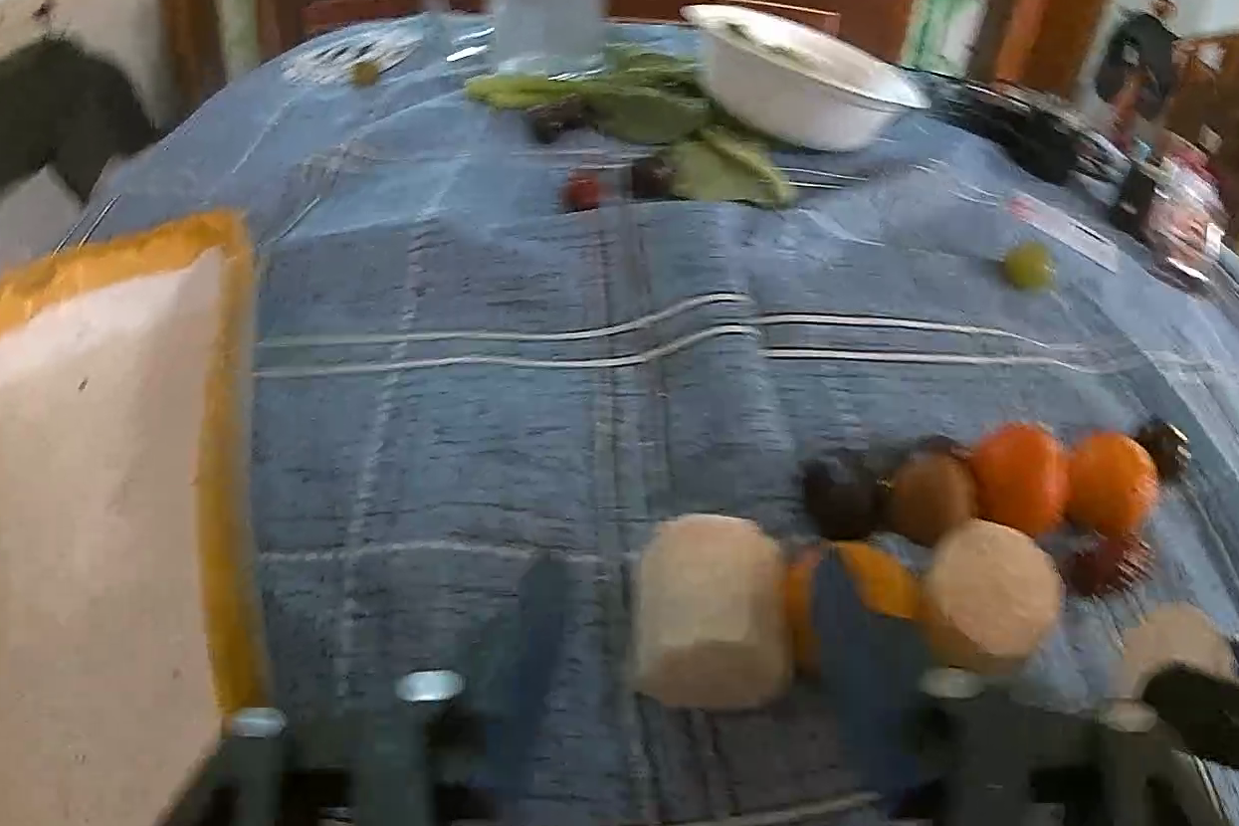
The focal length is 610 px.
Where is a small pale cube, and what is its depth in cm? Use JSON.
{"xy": [713, 646], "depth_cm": 10.7}
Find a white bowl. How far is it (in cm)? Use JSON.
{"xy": [779, 75], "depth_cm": 27.5}
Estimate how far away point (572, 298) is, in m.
0.209
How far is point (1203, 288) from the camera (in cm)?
32.1
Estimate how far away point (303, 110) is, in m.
0.310
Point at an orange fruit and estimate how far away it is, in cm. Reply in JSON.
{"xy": [1017, 466], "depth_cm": 15.0}
